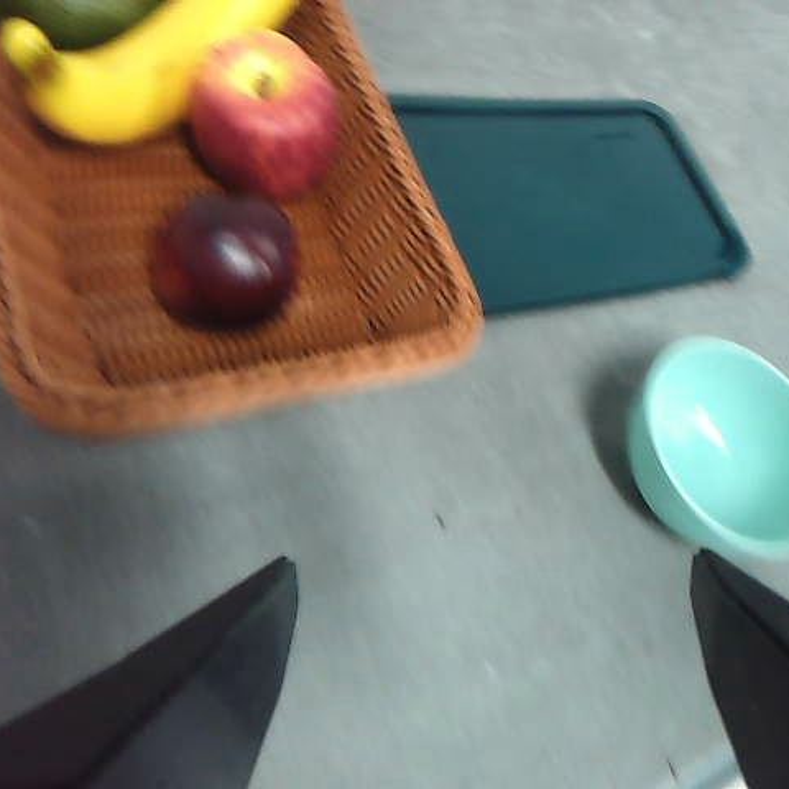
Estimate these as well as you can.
Q: If a scanner read this picture from top to bottom, which of the plum seen at (224, 257) or the banana seen at (132, 74) would get scanned first?
a) the plum
b) the banana
A: b) the banana
Q: From the camera's perspective, should a hand pushing the apple seen at (267, 112) sideways toward the gripper start on its right or left side?
a) left
b) right
A: a) left
Q: In which direction, right or left, would the apple seen at (267, 112) travel across the frame if it were taken away from the middle?
a) left
b) right
A: a) left
